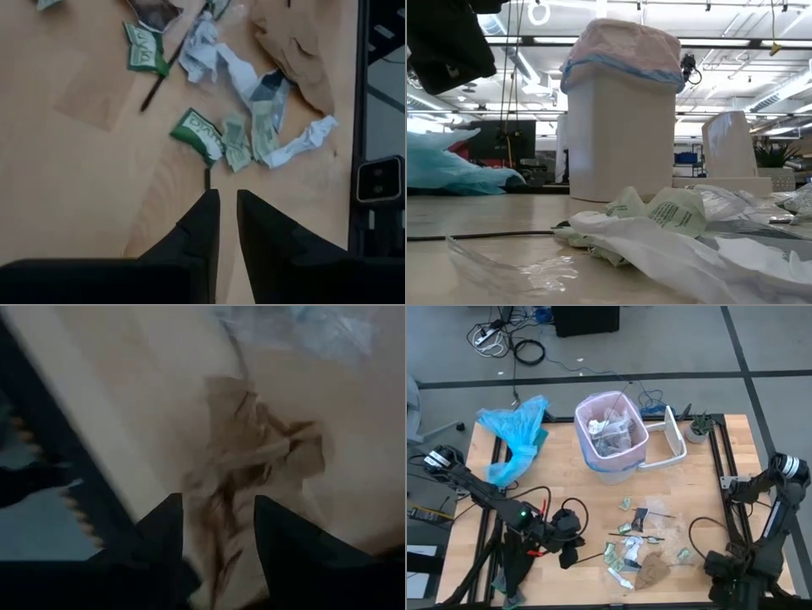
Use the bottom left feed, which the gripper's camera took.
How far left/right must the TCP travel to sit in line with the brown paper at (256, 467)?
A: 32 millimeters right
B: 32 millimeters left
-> A: 32 millimeters right
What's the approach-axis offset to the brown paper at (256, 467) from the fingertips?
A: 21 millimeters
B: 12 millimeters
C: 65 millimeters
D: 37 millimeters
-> C: 65 millimeters
